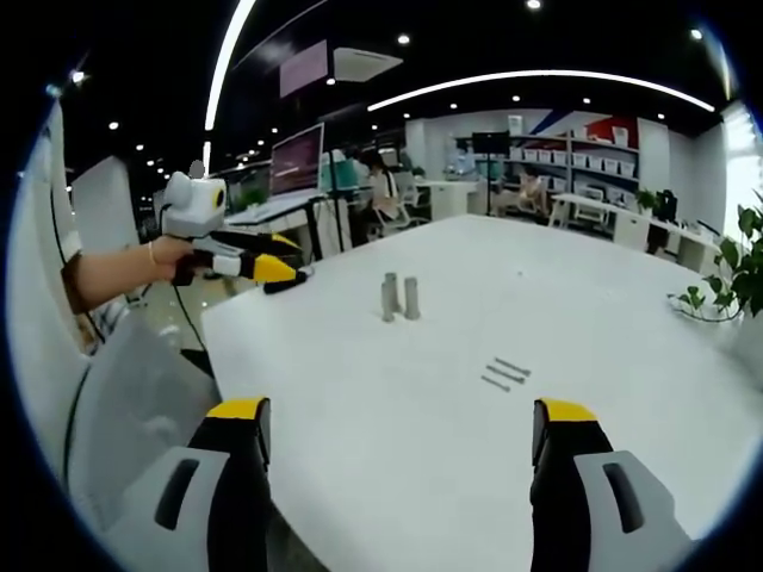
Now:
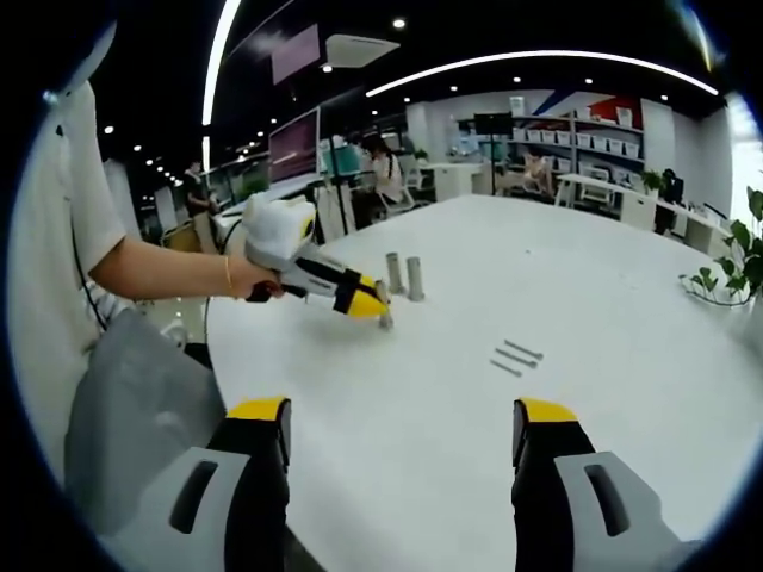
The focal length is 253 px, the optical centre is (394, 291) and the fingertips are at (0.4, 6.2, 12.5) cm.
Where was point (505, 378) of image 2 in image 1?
[494, 393]
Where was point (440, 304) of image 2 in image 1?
[434, 322]
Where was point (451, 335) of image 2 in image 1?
[444, 352]
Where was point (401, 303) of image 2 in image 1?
[397, 320]
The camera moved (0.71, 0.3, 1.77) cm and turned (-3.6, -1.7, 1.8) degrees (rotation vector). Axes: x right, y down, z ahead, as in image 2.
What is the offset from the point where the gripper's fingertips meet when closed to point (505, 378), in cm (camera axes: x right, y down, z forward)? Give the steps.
In image 1: (494, 393)
Lens distortion: too large to triangulate
Depth by eye ≈ 23.3 cm
Right of the camera ≈ 11.4 cm
Down from the camera ≈ 9.0 cm
From the fingertips = (right, down, depth) - fingertips = (11.4, 9.0, 23.3) - (0.4, 6.2, 12.5) = (11.0, 2.8, 10.8) cm
Between the fingers? no
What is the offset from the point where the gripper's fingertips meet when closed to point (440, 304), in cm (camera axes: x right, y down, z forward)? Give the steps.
In image 1: (434, 322)
Lens distortion: small
Without the rotation = (434, 322) rotated by (3.6, 1.7, -1.8) degrees = (442, 305)
Parallax in x = 442 - 440 = 2 px, too small to triangulate
Depth by eye ≈ 36.6 cm
Right of the camera = (x - centre x) · depth / focal length = (440 - 394) · 36.6 / 253 = 6.7 cm
Down from the camera = (y - centre y) · depth / focal length = (304 - 291) · 36.6 / 253 = 1.9 cm
From the fingertips = (right, down, depth) - fingertips = (6.7, 1.9, 36.6) - (0.4, 6.2, 12.5) = (6.3, -4.3, 24.1) cm
Between the fingers? no
